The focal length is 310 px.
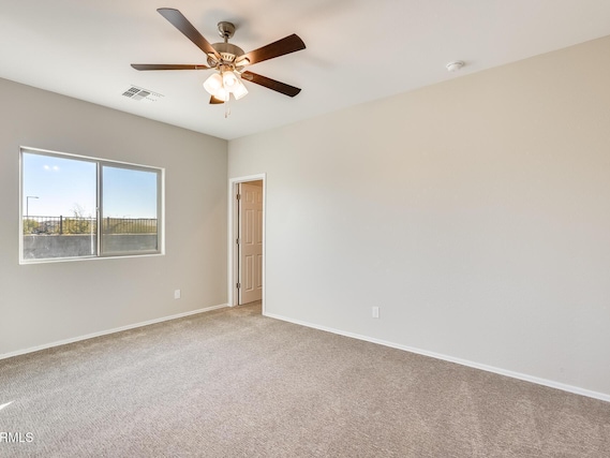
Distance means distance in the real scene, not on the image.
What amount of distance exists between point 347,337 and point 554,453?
206cm

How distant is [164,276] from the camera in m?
4.19

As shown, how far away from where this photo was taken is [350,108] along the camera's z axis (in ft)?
12.0

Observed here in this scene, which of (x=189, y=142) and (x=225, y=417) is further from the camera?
(x=189, y=142)

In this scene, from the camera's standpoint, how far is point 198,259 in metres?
4.60

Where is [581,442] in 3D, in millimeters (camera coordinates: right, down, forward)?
(1658, 1280, 1871)

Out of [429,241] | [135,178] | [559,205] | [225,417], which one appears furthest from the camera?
[135,178]

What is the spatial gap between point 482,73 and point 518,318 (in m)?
2.18

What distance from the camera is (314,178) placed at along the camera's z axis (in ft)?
13.0

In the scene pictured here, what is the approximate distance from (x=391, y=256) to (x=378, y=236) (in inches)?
10.4

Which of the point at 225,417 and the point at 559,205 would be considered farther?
the point at 559,205

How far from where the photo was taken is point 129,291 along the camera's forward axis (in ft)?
12.6

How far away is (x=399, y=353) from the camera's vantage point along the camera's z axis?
3163 millimetres

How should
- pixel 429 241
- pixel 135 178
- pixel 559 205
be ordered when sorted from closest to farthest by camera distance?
1. pixel 559 205
2. pixel 429 241
3. pixel 135 178

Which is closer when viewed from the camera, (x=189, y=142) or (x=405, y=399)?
(x=405, y=399)

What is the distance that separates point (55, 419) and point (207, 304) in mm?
2712

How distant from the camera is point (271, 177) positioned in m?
4.41

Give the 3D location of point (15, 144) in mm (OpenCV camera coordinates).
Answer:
(-2859, -836, 2982)

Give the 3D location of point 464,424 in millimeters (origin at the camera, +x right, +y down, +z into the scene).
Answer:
(1041, 1274, 2024)

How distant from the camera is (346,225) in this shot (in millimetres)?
3675

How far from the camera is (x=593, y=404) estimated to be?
7.43 feet

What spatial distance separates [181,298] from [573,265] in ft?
14.4

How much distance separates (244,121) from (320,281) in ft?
7.65
